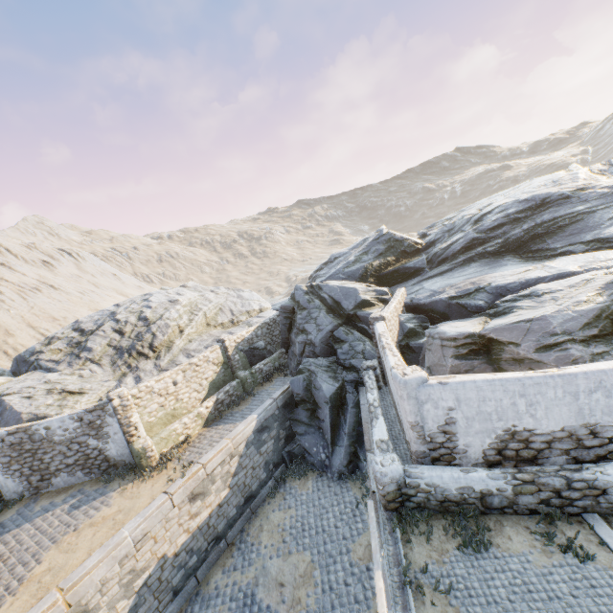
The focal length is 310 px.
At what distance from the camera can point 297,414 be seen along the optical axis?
50.6 feet

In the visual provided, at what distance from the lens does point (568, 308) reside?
9156 mm

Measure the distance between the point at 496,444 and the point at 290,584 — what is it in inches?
315

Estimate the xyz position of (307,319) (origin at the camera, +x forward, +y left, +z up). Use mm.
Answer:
(17156, -80, -724)

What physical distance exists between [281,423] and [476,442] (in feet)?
33.1

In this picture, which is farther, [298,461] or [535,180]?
[535,180]

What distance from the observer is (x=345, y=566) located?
9.88 metres

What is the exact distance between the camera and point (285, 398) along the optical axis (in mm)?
15742

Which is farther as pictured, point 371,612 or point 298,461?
point 298,461

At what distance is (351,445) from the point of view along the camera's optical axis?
45.2 feet

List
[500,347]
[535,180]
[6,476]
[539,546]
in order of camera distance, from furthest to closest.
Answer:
[535,180]
[6,476]
[500,347]
[539,546]

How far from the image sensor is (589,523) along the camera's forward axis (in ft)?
19.9

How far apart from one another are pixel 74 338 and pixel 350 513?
21.2m

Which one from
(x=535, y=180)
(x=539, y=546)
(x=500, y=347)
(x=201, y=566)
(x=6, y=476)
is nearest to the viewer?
(x=539, y=546)

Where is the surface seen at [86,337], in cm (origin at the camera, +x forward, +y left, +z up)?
(2147, 1540, -218)

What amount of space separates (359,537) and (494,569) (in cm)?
596

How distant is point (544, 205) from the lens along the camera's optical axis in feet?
57.5

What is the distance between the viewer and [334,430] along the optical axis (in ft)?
46.9

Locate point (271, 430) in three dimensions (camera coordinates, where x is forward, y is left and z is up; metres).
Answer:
(14.69, 1.68, -5.94)

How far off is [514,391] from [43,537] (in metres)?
14.7

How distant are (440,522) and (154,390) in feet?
39.1

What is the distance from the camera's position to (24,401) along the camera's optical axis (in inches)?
587
